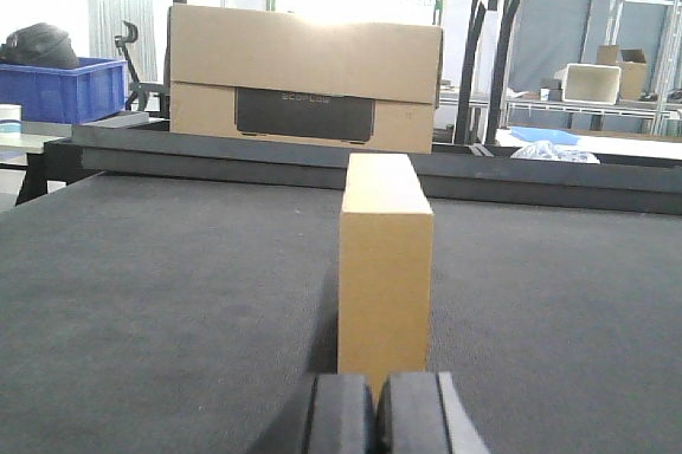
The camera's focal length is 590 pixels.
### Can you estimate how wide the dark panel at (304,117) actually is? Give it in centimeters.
approx. 7.2 cm

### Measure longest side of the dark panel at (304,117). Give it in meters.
approx. 0.239 m

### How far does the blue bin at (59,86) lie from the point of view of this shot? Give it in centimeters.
approx. 160.9 cm

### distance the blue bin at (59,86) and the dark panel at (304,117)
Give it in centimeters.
approx. 95.6 cm

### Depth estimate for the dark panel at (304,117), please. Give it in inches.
approx. 40.3 in

